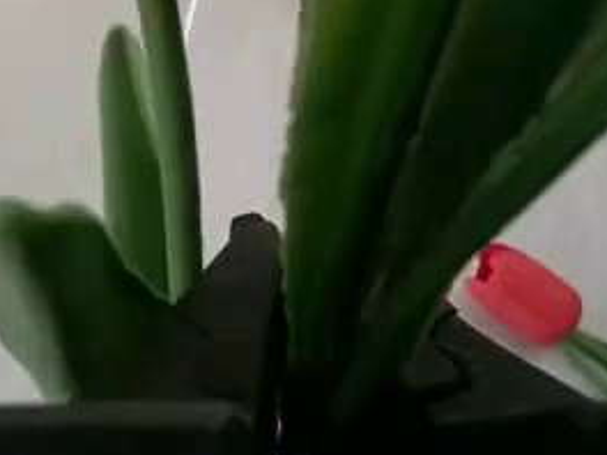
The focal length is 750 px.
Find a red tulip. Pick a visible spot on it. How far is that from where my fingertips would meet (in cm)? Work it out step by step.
Where the fingertips would meet: pixel (289, 250), depth ≈ 11.0 cm
Red tulip: pixel (527, 297), depth ≈ 31.2 cm
Ahead = object depth − fingertip depth = 31.2 − 11.0 = 20.2 cm
Right of the fingertips ≈ 11.9 cm
Down from the fingertips ≈ 5.6 cm
Total distance = √(ahead² + right² + down²) = √(20.2² + 11.9² + 5.6²) = 24.1 cm
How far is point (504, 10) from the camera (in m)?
0.06
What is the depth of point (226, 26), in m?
0.42
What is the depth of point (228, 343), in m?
0.07
